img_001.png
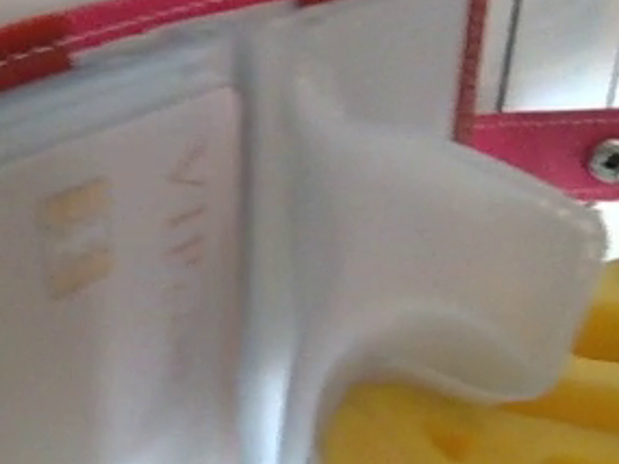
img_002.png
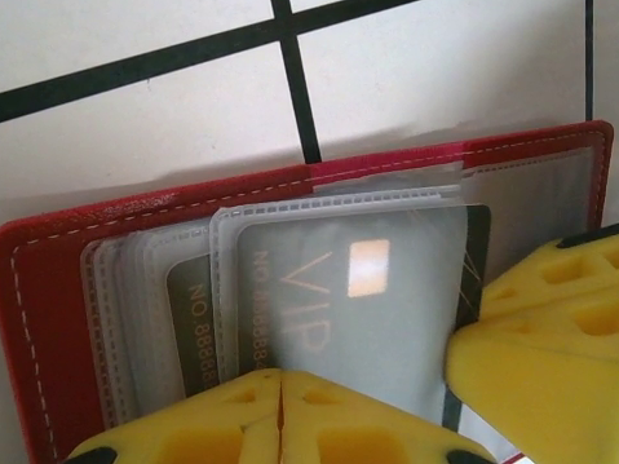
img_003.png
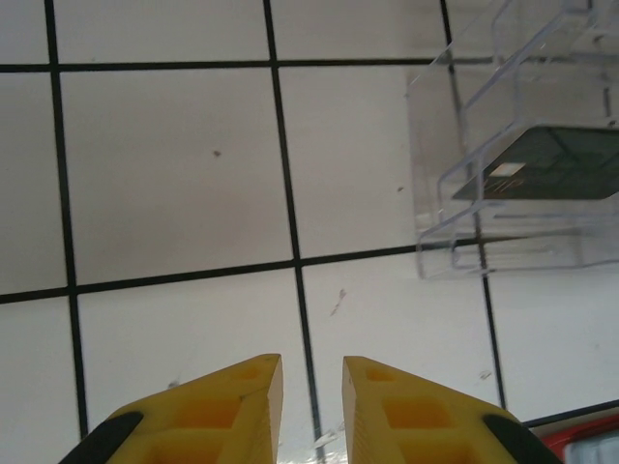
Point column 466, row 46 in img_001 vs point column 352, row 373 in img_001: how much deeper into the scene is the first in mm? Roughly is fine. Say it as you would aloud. Sixty-nine millimetres.
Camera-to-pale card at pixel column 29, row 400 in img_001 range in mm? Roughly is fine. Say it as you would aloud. Eighty-nine millimetres.
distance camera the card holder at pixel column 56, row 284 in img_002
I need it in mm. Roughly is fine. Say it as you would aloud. Seventy-seven millimetres.
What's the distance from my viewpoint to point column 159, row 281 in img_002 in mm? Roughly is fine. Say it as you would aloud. Eighty-four millimetres.
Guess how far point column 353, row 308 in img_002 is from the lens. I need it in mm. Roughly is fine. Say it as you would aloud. One hundred one millimetres.
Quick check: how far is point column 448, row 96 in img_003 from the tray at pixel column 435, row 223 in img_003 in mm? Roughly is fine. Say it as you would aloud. Seventy-one millimetres.
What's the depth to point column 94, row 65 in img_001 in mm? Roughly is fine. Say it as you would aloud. Ninety-six millimetres.
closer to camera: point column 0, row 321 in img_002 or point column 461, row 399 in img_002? Point column 0, row 321 in img_002.
